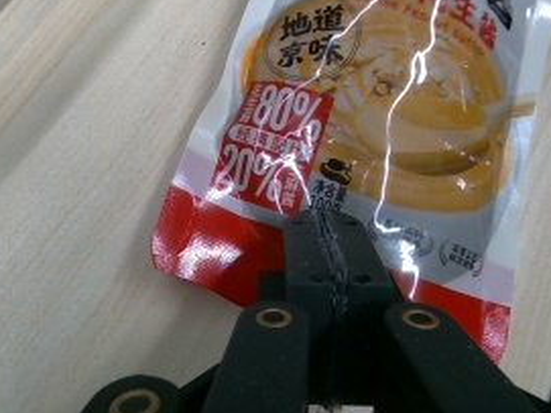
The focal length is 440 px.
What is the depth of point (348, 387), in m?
0.076
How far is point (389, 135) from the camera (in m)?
0.110
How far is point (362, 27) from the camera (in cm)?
11.3
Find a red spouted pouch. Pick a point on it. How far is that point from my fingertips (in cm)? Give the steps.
Where the fingertips would meet: pixel (318, 249), depth ~ 11.4 cm
Red spouted pouch: pixel (364, 121), depth ~ 10.9 cm
Ahead = object depth - fingertip depth = 10.9 - 11.4 = -0.5 cm
Right of the fingertips ~ 1.1 cm
Down from the fingertips ~ -3.2 cm
Distance = sqrt(ahead**2 + right**2 + down**2) = sqrt((-0.5)**2 + 1.1**2 + (-3.2)**2) = 3.4 cm
